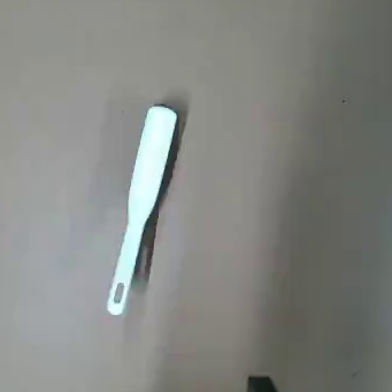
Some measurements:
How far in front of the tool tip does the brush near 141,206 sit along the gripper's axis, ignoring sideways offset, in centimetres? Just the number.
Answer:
44.0
